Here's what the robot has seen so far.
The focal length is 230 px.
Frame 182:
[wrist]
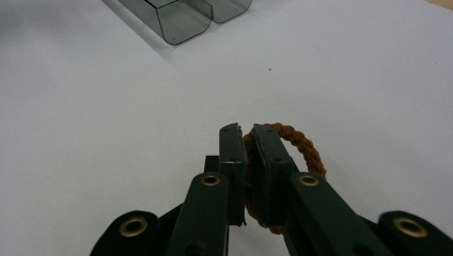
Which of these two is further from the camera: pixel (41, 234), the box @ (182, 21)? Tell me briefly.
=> It would be the box @ (182, 21).
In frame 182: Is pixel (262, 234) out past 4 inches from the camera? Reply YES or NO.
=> YES
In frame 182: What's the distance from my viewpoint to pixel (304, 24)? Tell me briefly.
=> Close to 10.3 inches.
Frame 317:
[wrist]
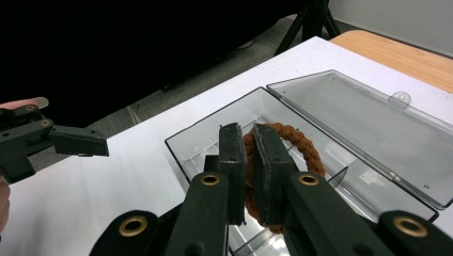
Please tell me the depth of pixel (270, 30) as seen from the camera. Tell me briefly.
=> About 68.9 inches.
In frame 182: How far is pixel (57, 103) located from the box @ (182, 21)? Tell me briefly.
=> 5.3 inches or so.
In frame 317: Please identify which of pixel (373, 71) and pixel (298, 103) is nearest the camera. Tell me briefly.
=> pixel (298, 103)
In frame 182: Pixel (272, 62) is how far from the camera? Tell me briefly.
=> It's roughly 8.8 inches from the lens.
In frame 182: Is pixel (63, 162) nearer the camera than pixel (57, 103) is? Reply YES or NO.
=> YES
